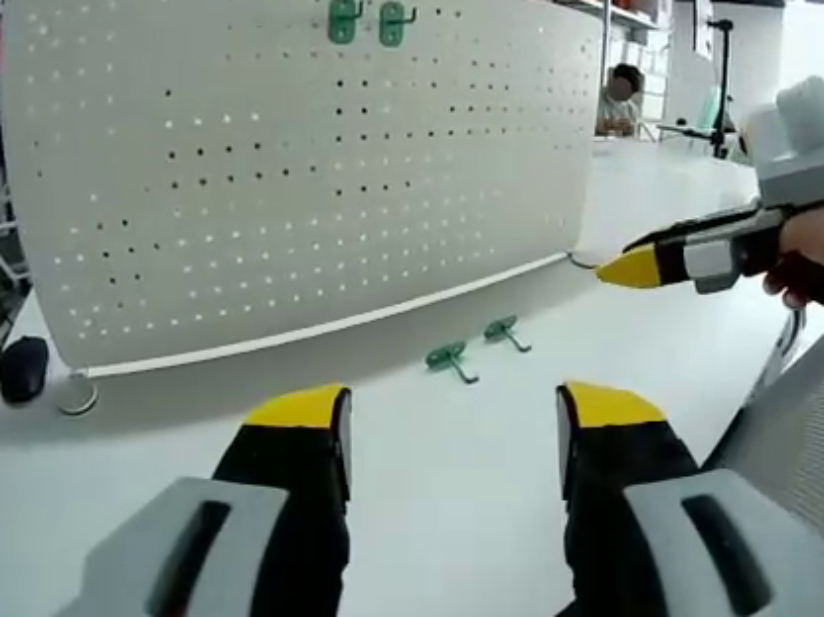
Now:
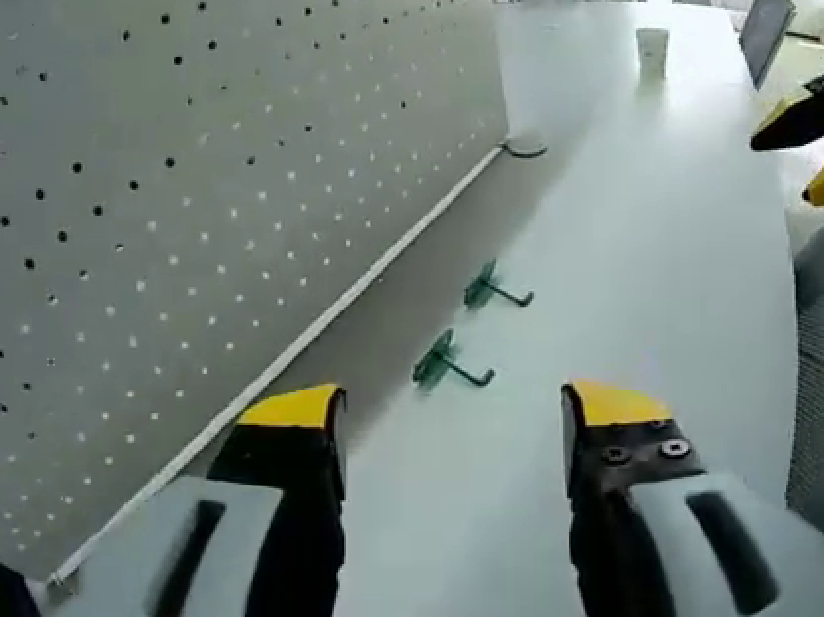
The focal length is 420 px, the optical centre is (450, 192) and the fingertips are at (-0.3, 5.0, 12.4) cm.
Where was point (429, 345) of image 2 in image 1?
[444, 344]
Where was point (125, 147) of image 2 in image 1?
[289, 148]
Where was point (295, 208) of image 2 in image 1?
[379, 232]
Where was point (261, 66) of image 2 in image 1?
[405, 133]
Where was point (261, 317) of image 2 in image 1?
[326, 291]
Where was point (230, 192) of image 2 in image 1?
[342, 203]
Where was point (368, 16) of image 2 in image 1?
[492, 124]
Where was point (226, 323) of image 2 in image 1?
[300, 282]
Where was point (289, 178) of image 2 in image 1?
[384, 212]
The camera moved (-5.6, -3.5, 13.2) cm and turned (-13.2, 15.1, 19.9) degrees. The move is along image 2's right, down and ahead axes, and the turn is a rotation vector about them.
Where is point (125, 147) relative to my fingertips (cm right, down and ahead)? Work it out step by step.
In image 1: (289, 148)
Lens distortion: too large to triangulate
Estimated depth ~ 17.1 cm
Right of the camera ~ -17.1 cm
Down from the camera ~ -2.4 cm
From the fingertips = (right, down, depth) - fingertips = (-17.1, -2.4, 17.1) - (-0.3, 5.0, 12.4) = (-16.8, -7.4, 4.7) cm
Between the fingers? no
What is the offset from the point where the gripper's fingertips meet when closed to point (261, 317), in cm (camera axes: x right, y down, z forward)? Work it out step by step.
In image 1: (326, 291)
Lens distortion: too large to triangulate
Estimated depth ~ 26.6 cm
Right of the camera ~ -13.3 cm
Down from the camera ~ 8.8 cm
From the fingertips = (right, down, depth) - fingertips = (-13.3, 8.8, 26.6) - (-0.3, 5.0, 12.4) = (-13.0, 3.8, 14.2) cm
Between the fingers? no
